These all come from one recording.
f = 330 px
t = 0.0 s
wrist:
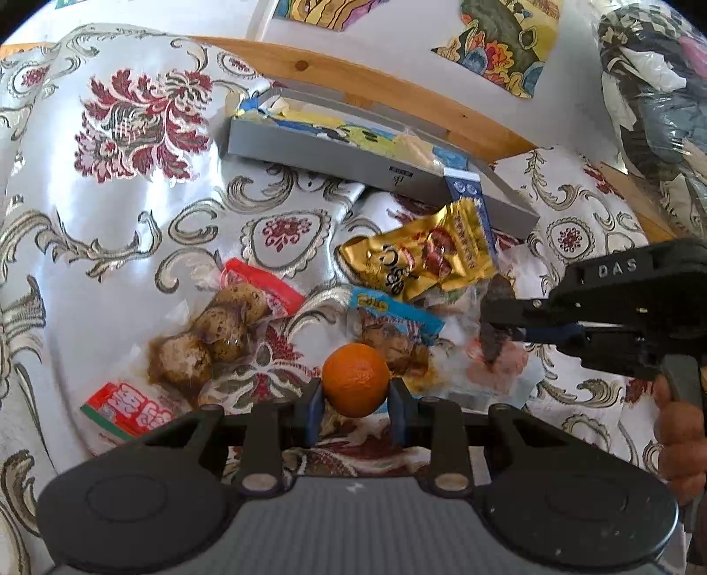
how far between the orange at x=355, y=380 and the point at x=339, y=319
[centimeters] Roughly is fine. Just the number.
9

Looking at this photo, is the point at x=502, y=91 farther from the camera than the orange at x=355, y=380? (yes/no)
Yes

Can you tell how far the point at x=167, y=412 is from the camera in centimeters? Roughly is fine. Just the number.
13

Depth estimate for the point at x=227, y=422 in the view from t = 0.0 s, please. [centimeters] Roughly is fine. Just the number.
9

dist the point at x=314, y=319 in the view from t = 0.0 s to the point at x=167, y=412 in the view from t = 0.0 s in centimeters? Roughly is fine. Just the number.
11

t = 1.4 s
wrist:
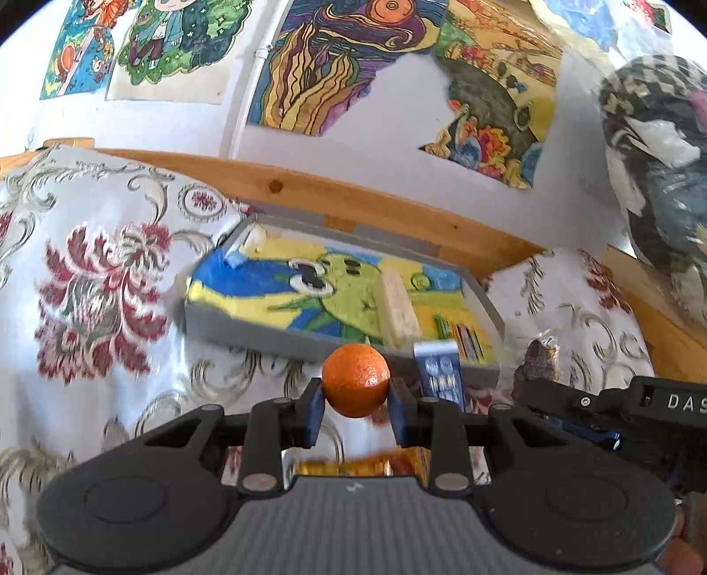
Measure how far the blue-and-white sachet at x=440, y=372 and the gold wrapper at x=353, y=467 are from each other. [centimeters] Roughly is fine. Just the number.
12

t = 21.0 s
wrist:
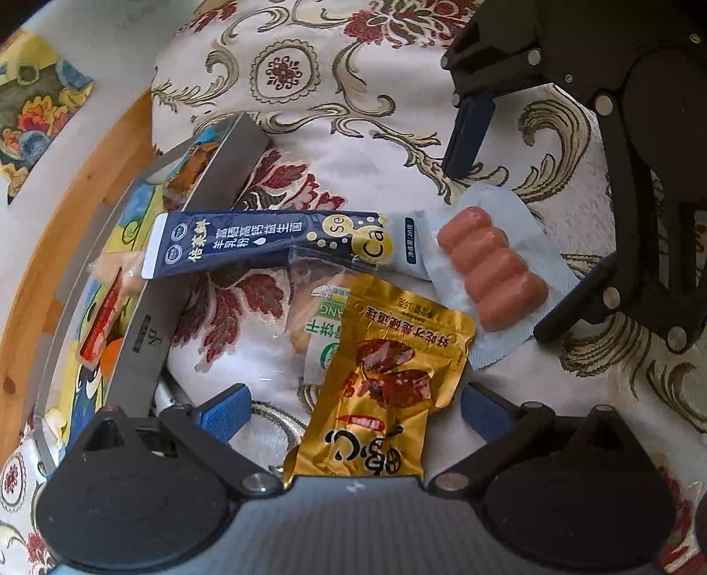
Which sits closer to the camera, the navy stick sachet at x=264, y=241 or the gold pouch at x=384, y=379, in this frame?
gold pouch

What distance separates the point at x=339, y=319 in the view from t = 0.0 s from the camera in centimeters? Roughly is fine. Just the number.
22

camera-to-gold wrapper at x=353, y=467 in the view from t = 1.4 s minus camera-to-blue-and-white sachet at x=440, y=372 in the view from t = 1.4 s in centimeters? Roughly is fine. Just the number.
-7

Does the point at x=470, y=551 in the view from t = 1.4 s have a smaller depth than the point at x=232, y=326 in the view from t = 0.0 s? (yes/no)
Yes

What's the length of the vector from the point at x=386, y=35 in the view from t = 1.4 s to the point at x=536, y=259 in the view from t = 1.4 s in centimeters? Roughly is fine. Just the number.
46

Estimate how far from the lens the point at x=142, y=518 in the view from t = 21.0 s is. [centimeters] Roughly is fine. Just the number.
4

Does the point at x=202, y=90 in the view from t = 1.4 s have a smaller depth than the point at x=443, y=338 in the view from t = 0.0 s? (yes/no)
No

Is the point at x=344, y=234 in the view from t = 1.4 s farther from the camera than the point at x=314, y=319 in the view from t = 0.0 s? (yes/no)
Yes

